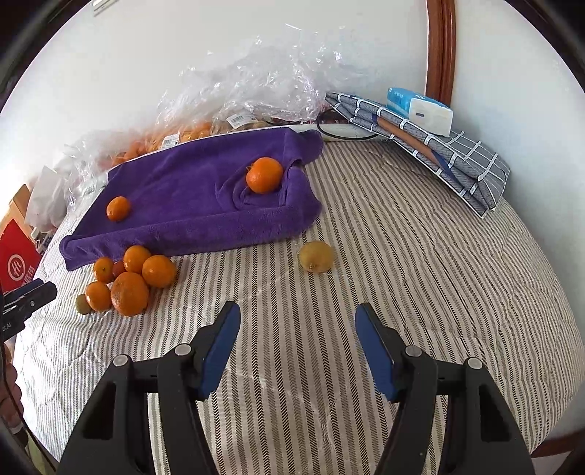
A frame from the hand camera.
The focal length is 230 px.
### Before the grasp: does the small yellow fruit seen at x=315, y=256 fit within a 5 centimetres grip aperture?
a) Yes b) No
a) Yes

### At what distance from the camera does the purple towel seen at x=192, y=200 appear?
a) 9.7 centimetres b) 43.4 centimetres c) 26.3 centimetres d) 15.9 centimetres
c) 26.3 centimetres

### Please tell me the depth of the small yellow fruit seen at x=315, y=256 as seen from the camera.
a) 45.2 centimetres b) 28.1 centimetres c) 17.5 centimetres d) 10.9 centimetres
c) 17.5 centimetres

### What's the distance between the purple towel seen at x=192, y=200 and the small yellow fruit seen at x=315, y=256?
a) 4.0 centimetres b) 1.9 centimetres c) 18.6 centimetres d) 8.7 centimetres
c) 18.6 centimetres

